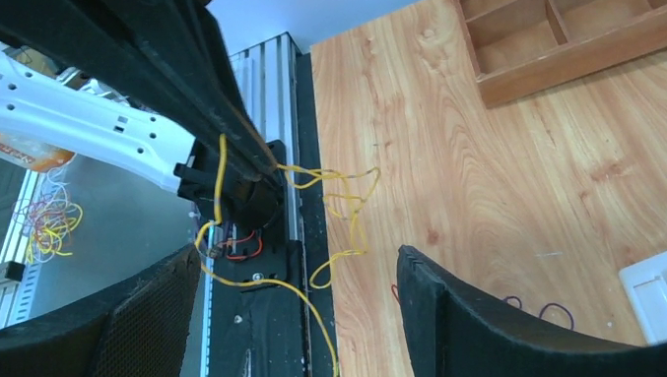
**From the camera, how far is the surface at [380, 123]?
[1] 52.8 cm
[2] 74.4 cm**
1

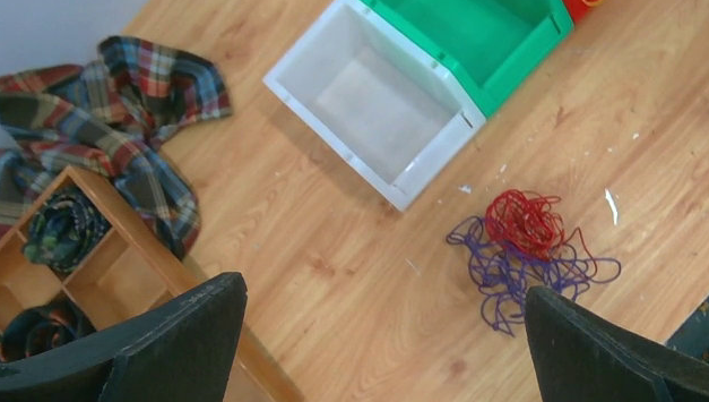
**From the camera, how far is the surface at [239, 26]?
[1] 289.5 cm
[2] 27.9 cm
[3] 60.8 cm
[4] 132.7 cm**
3

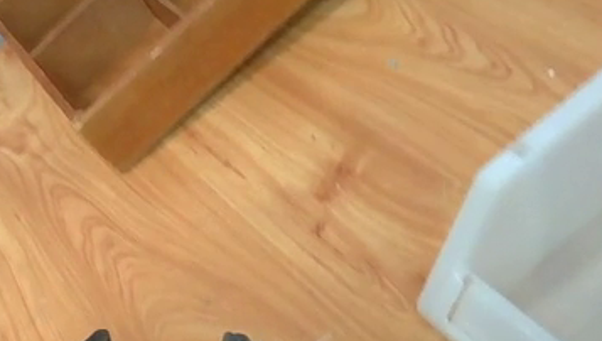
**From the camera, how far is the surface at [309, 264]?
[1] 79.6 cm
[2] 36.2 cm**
2

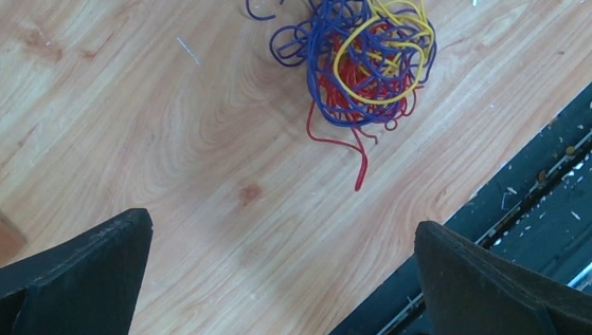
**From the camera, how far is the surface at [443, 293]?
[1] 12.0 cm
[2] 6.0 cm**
1

